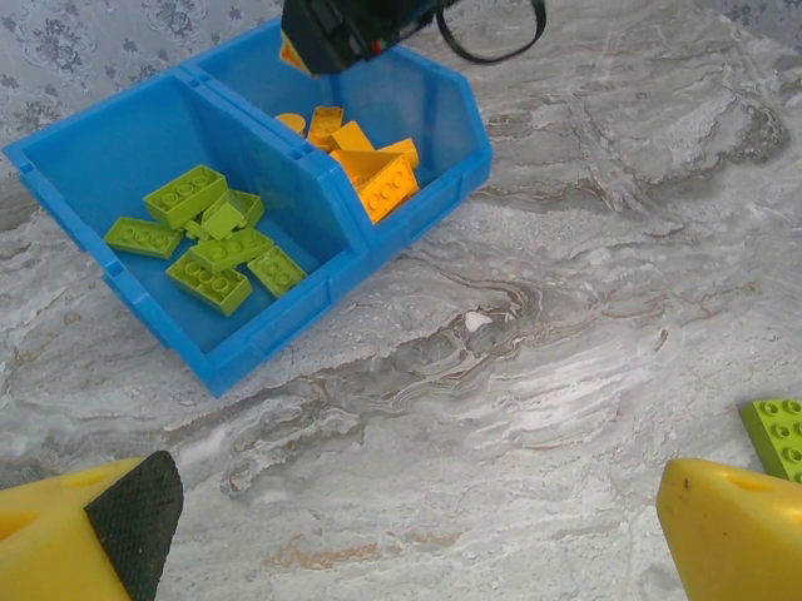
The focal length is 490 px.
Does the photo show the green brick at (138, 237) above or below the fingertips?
Above

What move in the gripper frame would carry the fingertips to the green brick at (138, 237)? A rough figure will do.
Left by 25 cm / down by 7 cm / forward by 35 cm

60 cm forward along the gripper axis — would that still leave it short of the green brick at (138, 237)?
No

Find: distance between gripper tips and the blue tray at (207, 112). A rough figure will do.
41 cm

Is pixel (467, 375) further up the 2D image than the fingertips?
Yes

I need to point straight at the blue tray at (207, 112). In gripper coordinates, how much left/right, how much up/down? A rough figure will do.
Left by 17 cm / up by 4 cm

